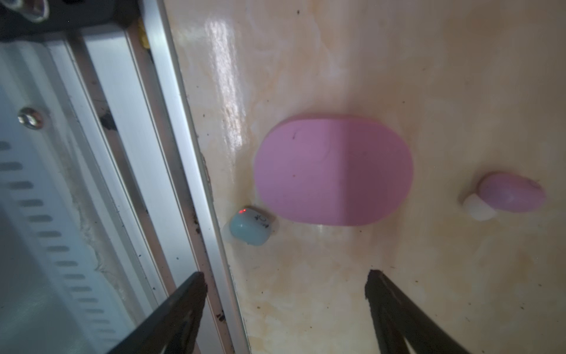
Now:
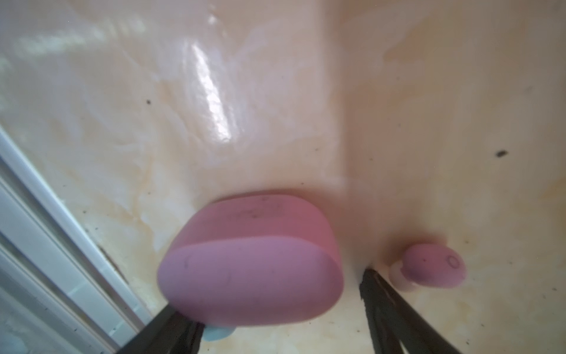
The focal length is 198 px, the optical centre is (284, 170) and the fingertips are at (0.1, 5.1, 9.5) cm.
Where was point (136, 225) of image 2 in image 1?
[244, 134]
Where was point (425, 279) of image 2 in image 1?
[499, 197]
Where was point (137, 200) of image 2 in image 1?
[254, 107]
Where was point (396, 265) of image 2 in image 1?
[469, 198]
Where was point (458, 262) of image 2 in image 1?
[539, 185]
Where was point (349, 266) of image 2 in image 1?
[422, 196]
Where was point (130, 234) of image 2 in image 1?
[235, 144]
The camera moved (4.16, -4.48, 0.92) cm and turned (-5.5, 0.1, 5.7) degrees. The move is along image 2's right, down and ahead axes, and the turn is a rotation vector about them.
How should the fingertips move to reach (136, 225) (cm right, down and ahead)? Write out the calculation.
In image 1: (244, 134)
Lens distortion: small
With the camera's turn undone = (244, 134) rotated by (5.5, -0.1, -5.7) degrees = (238, 118)
Parallax in y = 118 - 225 = -107 px
Pixels from centre = 118 - 170 = -52 px
Depth = (focal length × move down - pixels from centre × move ahead) / parallax = (198 × (-4.48) - (-52) × 0.92) / (-107) = (-887.04 - (-47.84)) / (-107) = -839.2 / (-107) = 7.8 cm
Right of the camera ≈ -5.9 cm
Down from the camera ≈ 2.0 cm
Offset = (right, down, depth) - fingertips = (-5.9, 2.0, 7.8) - (0.1, 5.1, 9.5) = (-6.0, -3.1, -1.7) cm
Between the fingers? no
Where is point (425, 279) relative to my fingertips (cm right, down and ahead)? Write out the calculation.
In image 1: (499, 197)
Lens distortion: small
With the camera's turn undone = (499, 197) rotated by (5.5, -0.1, -5.7) degrees = (498, 157)
Parallax in y = 157 - 279 = -122 px
Pixels from centre = 157 - 170 = -13 px
Depth = (focal length × move down - pixels from centre × move ahead) / parallax = (198 × (-4.48) - (-13) × 0.92) / (-122) = (-887.04 - (-11.96)) / (-122) = -875.08 / (-122) = 7.2 cm
Right of the camera ≈ 5.1 cm
Down from the camera ≈ 3.7 cm
Offset = (right, down, depth) - fingertips = (5.1, 3.7, 7.2) - (0.1, 5.1, 9.5) = (5.0, -1.4, -2.3) cm
Between the fingers? no
